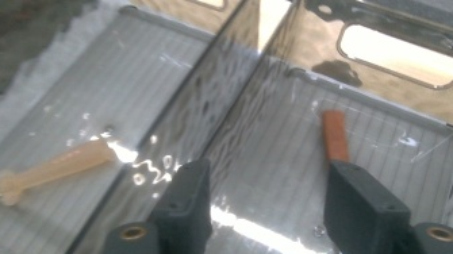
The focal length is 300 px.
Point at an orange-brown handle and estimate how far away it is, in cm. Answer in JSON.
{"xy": [336, 135], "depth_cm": 22.5}
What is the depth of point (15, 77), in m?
0.226
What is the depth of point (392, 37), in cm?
19.9
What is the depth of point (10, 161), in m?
0.226
